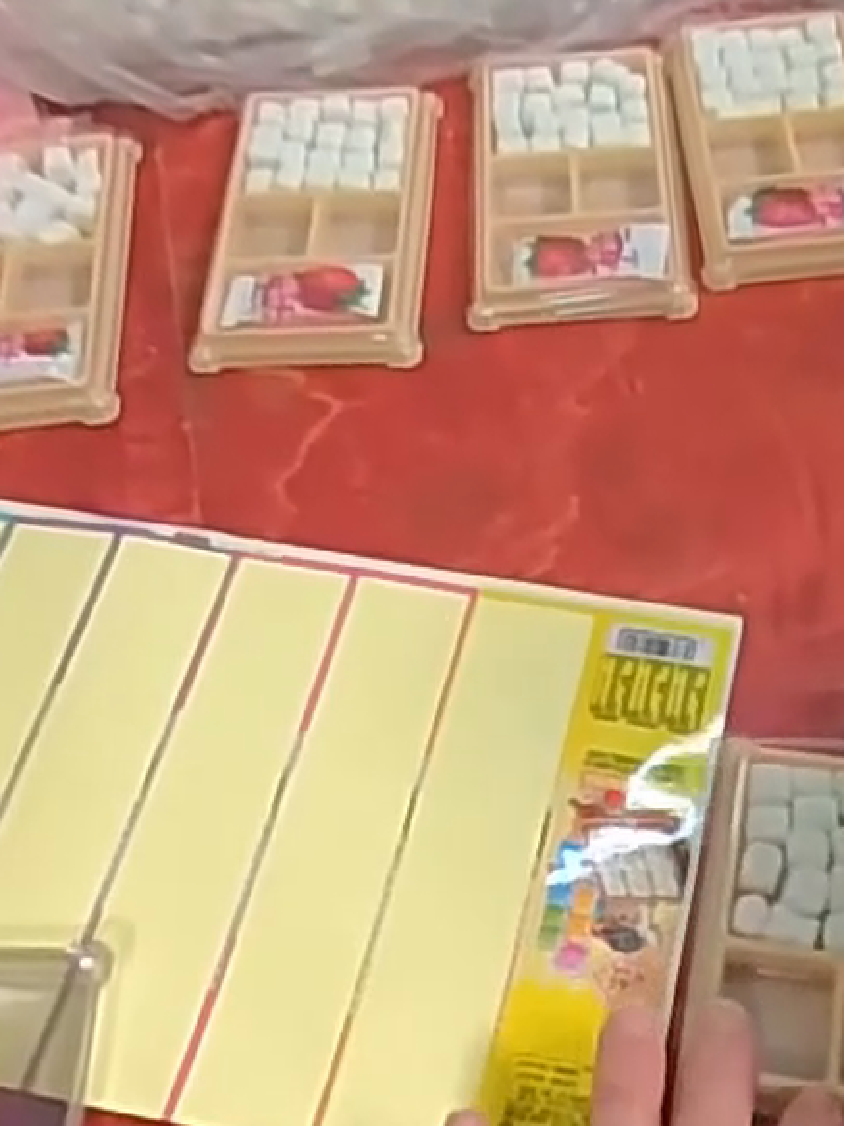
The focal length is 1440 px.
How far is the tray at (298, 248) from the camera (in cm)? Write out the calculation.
Endpoints: (314, 91), (314, 365)
Physical span: about 10.3 cm
Span in the image = 365 - 91 = 274 px
Depth = focal length * physical span / span in the image = 1440 * 10.3 / 274 = 54.1 cm
